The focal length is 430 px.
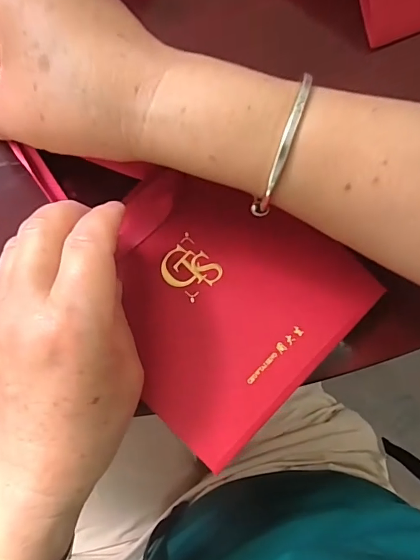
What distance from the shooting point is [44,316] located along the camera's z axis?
6.39 inches

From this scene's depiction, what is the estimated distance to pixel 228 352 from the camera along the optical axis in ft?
0.752

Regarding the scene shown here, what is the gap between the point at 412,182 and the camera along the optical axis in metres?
0.177

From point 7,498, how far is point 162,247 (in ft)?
0.480

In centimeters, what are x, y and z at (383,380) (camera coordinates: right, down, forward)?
(47.3, 28.8, 118.1)

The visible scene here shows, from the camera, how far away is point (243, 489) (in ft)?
1.354

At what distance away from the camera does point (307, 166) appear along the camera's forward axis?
0.184m

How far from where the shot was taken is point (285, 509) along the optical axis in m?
0.340

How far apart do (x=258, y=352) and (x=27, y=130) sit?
0.503ft

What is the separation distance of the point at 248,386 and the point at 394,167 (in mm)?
119

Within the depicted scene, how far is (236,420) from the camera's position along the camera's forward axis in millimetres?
218

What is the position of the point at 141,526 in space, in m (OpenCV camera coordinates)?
(-0.064, 0.229, 0.361)

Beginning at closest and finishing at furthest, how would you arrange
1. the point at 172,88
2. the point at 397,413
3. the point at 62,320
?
the point at 62,320 → the point at 172,88 → the point at 397,413

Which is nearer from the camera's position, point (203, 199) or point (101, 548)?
point (203, 199)

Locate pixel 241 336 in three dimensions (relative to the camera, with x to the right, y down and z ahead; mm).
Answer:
(16, 33, 232)

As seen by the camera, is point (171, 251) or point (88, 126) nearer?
point (88, 126)

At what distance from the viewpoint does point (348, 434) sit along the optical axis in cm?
45.9

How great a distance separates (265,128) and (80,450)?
150 millimetres

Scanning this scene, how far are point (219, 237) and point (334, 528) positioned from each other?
223 millimetres

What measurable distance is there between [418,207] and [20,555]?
0.217 m

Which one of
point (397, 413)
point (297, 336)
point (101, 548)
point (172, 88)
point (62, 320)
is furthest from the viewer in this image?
point (397, 413)

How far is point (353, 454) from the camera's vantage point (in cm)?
44.9

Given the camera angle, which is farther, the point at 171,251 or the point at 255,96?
the point at 171,251
